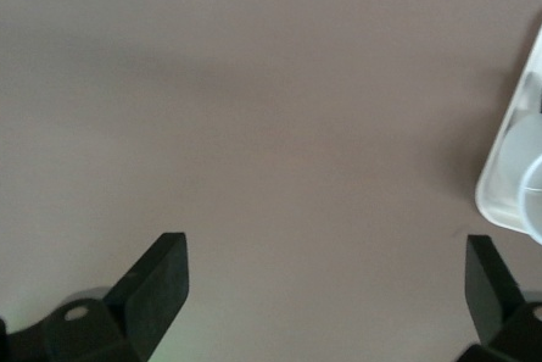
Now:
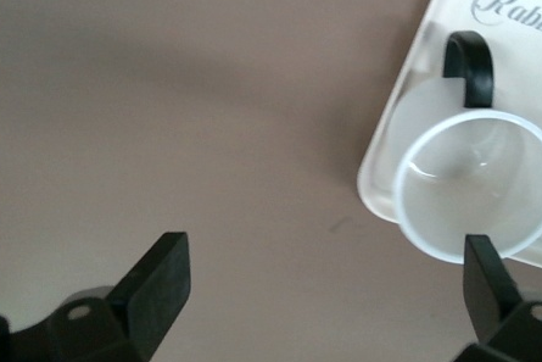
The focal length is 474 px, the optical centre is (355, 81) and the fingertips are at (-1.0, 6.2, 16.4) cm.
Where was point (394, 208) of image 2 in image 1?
[514, 215]
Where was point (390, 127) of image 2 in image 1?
[500, 153]
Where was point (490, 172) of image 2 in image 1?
out of view
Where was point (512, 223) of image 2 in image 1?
out of view
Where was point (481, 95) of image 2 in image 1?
out of view
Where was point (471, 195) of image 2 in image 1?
out of view
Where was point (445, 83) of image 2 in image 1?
out of view
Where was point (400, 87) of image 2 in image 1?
[507, 122]
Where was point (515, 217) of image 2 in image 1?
out of view
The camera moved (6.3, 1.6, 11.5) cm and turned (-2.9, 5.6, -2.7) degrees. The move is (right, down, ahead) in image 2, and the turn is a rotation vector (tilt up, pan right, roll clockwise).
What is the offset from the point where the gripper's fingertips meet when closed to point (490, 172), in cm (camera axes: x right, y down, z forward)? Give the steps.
Same point in image 1: out of view, so can't triangulate
Depth ≈ 34.0 cm
Right of the camera = (x - centre x) * depth / focal length = (490 - 355) * 34.0 / 474 = 9.7 cm
Down from the camera = (y - centre y) * depth / focal length = (172 - 81) * 34.0 / 474 = 6.5 cm
From the fingertips = (right, down, depth) - fingertips = (9.7, 6.5, 34.0) - (-1.0, 6.2, 16.4) = (10.7, 0.3, 17.6) cm
Would closing now pinch that exact spot? no
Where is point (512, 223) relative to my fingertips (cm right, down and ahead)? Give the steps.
Same point in image 1: out of view, so can't triangulate
Depth ≈ 29.0 cm
Right of the camera = (x - centre x) * depth / focal length = (512 - 355) * 29.0 / 474 = 9.6 cm
Down from the camera = (y - centre y) * depth / focal length = (223 - 81) * 29.0 / 474 = 8.7 cm
From the fingertips = (right, down, depth) - fingertips = (9.6, 8.7, 29.0) - (-1.0, 6.2, 16.4) = (10.6, 2.5, 12.6) cm
Would closing now pinch that exact spot? no
